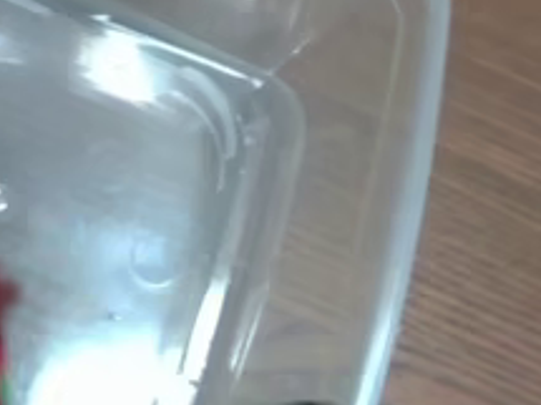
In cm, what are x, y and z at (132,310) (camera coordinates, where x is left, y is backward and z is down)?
(5.0, -29.3, 3.9)

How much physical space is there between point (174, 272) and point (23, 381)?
6.6 cm

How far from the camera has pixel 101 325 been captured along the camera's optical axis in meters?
0.288

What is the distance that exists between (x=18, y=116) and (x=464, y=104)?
186mm

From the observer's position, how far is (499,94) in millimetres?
373

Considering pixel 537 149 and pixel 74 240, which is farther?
pixel 537 149

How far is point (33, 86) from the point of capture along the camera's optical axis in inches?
11.55

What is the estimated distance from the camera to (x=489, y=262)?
1.167 feet

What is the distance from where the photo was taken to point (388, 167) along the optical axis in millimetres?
229

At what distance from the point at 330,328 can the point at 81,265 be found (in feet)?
0.320

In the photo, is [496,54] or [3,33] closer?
[3,33]

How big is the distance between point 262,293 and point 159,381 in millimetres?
52

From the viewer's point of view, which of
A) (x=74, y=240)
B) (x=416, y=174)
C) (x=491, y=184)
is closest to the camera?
(x=416, y=174)

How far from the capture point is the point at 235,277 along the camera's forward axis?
0.309 m

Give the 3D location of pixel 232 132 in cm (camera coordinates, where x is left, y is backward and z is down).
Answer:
(1.5, -31.4, -2.7)

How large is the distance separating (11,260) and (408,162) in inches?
5.52

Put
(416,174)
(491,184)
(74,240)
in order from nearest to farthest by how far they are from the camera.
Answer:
(416,174), (74,240), (491,184)

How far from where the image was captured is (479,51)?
1.228 feet

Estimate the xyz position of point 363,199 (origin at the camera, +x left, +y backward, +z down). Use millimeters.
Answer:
(-23, -232, -1)

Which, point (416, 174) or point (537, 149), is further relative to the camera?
point (537, 149)

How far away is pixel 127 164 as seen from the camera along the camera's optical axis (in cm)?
30.1

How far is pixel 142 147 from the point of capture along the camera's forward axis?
11.99 inches
